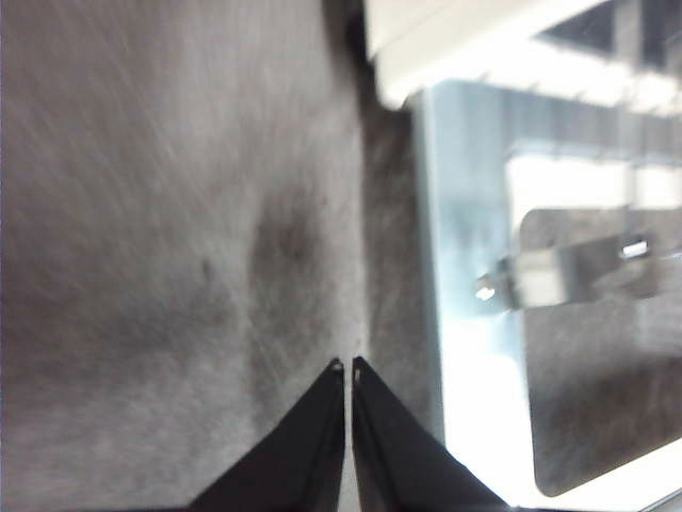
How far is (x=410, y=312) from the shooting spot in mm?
171

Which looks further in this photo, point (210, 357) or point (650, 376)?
point (650, 376)

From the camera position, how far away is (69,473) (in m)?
0.117

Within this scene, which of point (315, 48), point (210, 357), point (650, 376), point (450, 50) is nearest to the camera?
point (450, 50)

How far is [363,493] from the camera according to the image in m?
0.094

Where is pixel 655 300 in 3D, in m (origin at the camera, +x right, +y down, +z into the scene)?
(0.156, 0.022, 0.247)

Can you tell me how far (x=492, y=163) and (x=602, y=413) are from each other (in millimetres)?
138

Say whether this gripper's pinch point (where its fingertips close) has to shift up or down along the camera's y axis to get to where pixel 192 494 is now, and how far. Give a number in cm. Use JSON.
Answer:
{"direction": "down", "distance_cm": 3.7}

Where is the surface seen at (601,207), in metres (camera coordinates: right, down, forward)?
(0.113, -0.022, 0.218)

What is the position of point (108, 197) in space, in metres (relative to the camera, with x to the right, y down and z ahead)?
(-0.062, -0.015, 0.126)

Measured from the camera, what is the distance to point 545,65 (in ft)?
0.611

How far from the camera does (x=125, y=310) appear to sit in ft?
0.413

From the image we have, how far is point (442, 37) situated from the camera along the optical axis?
0.361 feet

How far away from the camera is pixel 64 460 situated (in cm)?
11.7

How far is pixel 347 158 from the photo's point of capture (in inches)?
6.38

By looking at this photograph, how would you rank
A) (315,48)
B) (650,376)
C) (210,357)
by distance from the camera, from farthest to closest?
(650,376) → (315,48) → (210,357)

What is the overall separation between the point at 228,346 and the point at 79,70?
82 mm

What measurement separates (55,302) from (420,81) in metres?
0.106

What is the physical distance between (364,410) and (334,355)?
6.5cm

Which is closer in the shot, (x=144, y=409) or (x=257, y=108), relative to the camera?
(x=144, y=409)

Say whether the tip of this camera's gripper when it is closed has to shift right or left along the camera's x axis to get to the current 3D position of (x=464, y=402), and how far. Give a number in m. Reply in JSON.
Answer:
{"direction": "right", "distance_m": 0.034}

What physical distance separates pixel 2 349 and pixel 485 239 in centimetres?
13.2

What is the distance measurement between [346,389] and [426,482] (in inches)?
2.42

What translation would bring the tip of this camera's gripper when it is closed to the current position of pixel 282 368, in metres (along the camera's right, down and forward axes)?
(-0.020, 0.007, 0.014)

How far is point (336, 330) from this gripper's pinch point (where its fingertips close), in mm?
24

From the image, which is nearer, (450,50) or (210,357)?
(450,50)

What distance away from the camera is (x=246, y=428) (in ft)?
0.458
